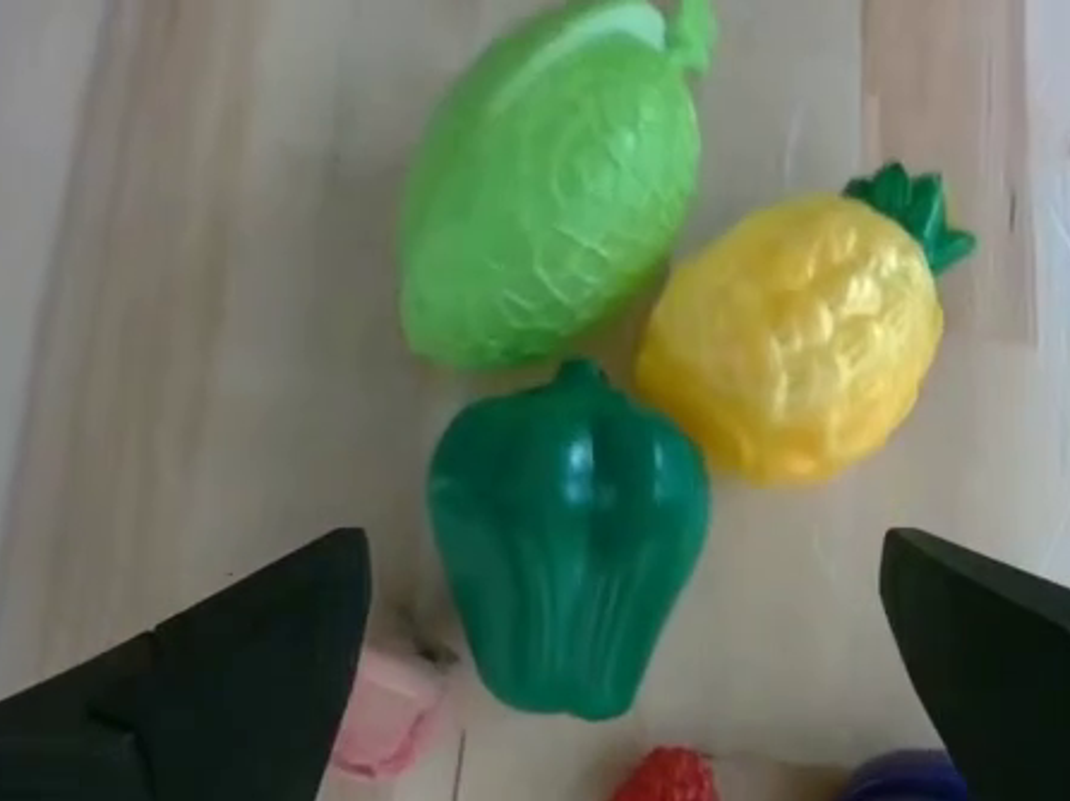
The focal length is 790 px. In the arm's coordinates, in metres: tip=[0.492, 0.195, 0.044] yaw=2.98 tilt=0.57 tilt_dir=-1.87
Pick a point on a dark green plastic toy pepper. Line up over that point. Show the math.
Dark green plastic toy pepper: pixel (567, 571)
Spot straight below the gripper: (641, 562)
Gap right in the image ≈ -0.011 m
Gap up in the image ≈ -0.002 m
Image right, in the arm's axes = (cos(yaw), sin(yaw)) = (cos(2.98), sin(2.98)) = (-0.987, 0.161)
Image up, in the arm's axes = (-sin(yaw), cos(yaw)) = (-0.161, -0.987)
Move = gap right × image right + gap up × image up = -0.011 × (-0.987, 0.161) + (-0.002) × (-0.161, -0.987) = (0.011, 0.000) m
Target = tip + move = (0.492, 0.195) + (0.011, 0.000) = (0.503, 0.195) m
Distance to move = √(0.011² + 0.000²) = 0.011 m
Lined up before moving (within 0.02 m)? 0.011 < 0.02, so yes
